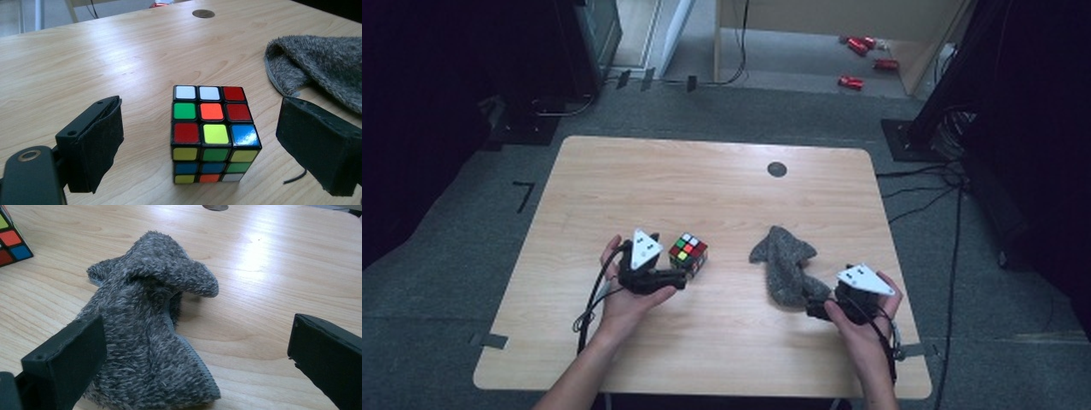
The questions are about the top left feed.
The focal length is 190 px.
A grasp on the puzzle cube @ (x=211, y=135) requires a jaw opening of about 55 mm.
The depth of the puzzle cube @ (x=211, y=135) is 116 mm.
